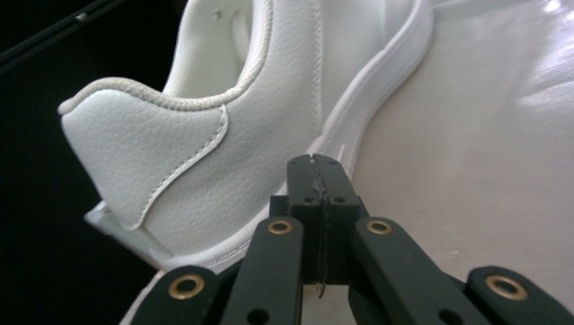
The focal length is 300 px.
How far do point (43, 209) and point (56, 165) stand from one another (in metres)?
0.144

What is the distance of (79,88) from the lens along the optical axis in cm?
93.9

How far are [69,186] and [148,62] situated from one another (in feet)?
1.675

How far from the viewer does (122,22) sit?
1006mm

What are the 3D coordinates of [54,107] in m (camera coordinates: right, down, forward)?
(-0.715, -0.168, 0.902)

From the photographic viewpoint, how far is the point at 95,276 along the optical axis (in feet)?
3.444

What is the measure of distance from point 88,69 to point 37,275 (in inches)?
26.93

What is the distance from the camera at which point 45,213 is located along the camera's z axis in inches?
36.84

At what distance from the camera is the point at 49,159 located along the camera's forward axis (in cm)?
91.7

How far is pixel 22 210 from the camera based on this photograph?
2.943ft

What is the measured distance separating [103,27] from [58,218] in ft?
2.120

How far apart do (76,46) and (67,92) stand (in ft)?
0.481

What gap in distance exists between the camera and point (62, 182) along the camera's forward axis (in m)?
0.951

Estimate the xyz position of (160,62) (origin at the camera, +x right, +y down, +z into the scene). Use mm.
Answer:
(-487, -383, 1135)

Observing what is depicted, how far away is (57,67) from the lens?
0.887m

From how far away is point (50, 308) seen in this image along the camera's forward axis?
965 mm

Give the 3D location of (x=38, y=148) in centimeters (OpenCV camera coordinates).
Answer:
(-75.8, -4.2, 89.4)
